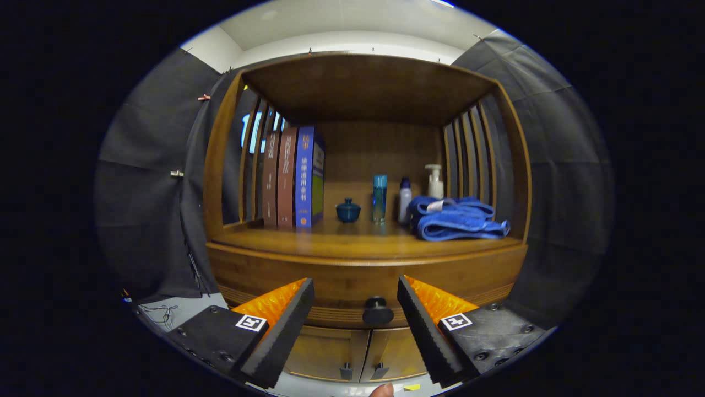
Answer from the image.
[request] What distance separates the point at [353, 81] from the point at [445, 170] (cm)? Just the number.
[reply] 41.9
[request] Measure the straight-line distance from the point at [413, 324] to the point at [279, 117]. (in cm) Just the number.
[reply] 59.2
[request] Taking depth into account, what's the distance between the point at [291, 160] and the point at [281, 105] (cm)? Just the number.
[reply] 20.7
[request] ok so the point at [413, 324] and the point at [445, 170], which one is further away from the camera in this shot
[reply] point at [445, 170]
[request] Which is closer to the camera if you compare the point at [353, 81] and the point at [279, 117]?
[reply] point at [353, 81]
